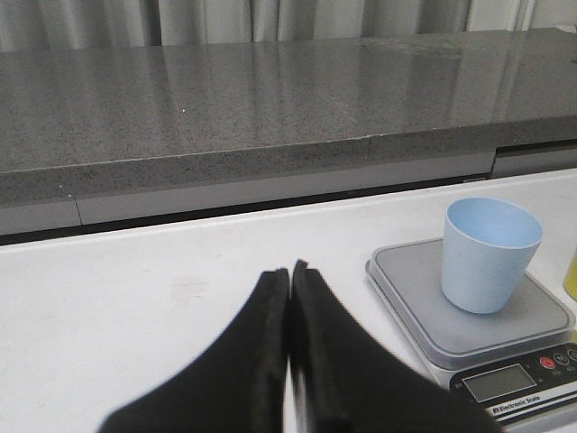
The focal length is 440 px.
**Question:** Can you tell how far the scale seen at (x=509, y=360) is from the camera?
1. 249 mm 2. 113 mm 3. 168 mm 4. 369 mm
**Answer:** 4

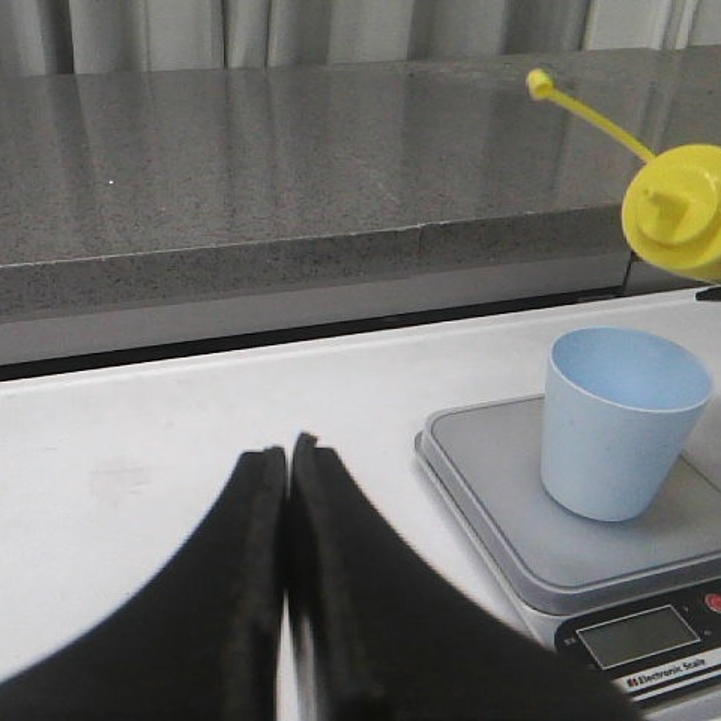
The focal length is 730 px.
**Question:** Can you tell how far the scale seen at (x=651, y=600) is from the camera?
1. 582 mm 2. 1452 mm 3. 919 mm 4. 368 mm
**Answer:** 4

